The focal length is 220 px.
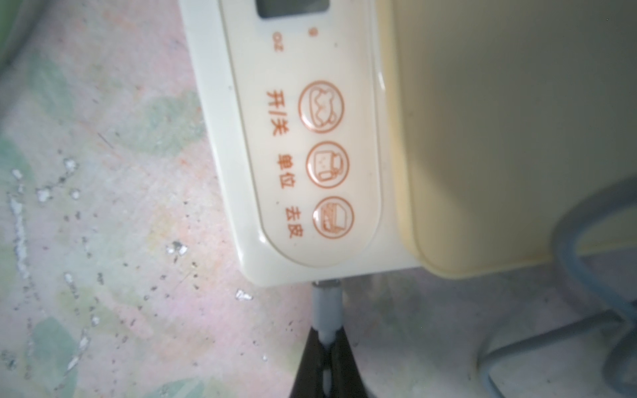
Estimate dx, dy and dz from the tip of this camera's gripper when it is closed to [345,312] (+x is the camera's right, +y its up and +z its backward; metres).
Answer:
(0.010, 0.007, -0.003)

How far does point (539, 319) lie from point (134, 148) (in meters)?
0.181

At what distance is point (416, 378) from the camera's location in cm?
10.6

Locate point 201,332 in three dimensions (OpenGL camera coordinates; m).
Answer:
(-0.053, -0.052, -0.099)

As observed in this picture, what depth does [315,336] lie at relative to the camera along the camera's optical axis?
84mm

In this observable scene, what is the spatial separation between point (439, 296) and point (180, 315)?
0.113 m

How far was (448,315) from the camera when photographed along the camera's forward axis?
0.099 m

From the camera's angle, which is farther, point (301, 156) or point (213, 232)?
point (213, 232)

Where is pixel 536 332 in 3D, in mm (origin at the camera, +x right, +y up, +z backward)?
(98, -54, -102)

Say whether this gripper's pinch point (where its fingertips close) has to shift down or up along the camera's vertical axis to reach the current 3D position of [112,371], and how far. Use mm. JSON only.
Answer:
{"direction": "down", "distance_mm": 20}

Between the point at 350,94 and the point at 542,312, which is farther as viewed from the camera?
the point at 542,312

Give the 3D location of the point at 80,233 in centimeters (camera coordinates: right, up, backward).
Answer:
(-9.5, -1.0, -8.8)

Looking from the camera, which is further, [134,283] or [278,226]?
[134,283]

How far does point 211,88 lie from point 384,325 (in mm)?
106

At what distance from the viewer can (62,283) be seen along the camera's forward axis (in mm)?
92

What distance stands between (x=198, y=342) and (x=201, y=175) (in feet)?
0.231

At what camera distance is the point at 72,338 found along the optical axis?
3.86 inches

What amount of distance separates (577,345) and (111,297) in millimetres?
211

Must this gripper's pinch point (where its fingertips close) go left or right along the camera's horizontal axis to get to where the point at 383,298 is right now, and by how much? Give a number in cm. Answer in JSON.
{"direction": "right", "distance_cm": 2.6}

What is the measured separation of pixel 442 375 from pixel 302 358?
7.6 cm

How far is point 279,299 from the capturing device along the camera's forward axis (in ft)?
0.317

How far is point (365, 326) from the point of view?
9.9 centimetres

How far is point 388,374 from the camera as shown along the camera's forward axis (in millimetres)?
105

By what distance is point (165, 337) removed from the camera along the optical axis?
9.9 cm

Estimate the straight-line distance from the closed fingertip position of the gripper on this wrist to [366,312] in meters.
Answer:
0.021
